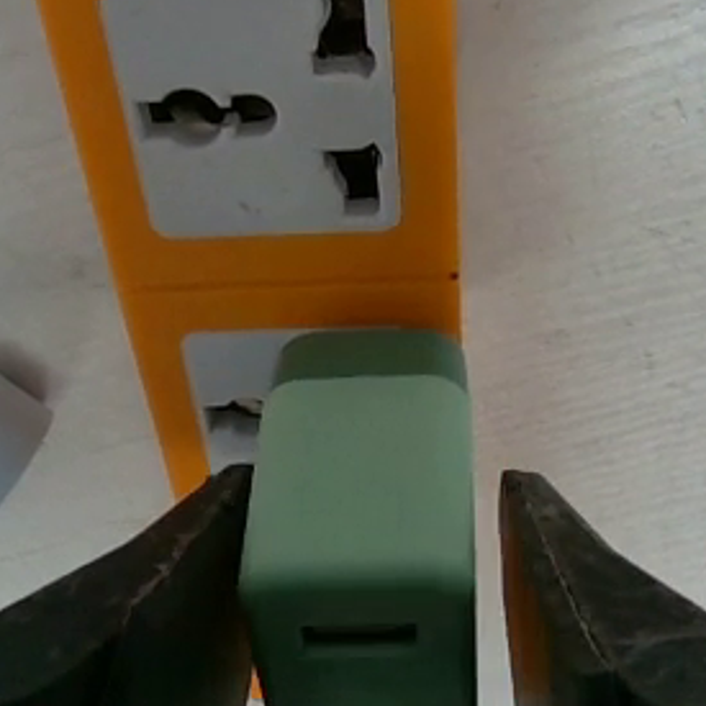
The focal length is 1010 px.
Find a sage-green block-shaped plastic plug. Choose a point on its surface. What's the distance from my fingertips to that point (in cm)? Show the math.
Where the fingertips would meet: at (380, 492), depth ≈ 14.9 cm
Sage-green block-shaped plastic plug: at (360, 548), depth ≈ 12.1 cm
Forward = object depth - fingertip depth = 12.1 - 14.9 = -2.8 cm
Right of the fingertips ≈ -0.1 cm
Down from the fingertips ≈ 0.3 cm
Distance = sqrt(forward^2 + right^2 + down^2) = sqrt((-2.8)^2 + (-0.1)^2 + 0.3^2) = 2.8 cm
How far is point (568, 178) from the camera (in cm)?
16.4
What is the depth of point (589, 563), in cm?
10.3
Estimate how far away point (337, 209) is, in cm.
13.3
